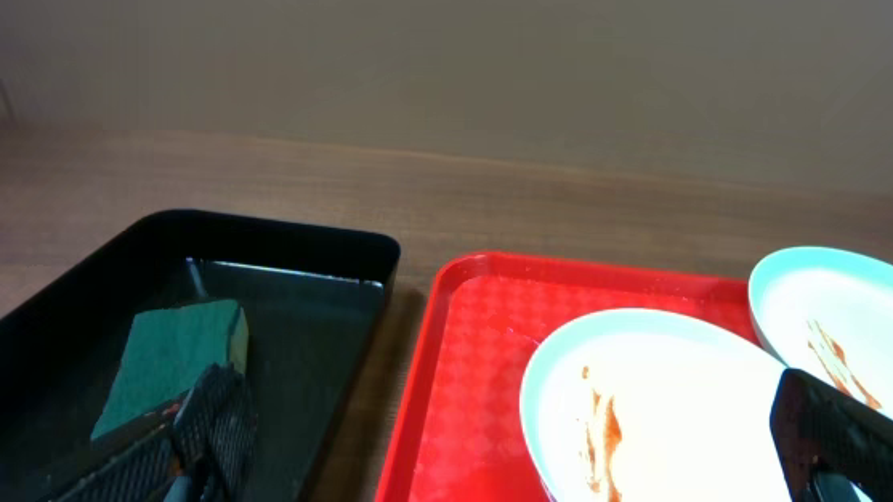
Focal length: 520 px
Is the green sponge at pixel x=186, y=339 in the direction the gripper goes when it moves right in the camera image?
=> no
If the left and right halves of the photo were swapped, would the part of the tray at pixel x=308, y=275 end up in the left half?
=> no
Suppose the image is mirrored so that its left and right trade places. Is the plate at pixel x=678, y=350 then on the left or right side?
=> left
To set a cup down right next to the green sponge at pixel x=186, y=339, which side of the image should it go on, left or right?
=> left
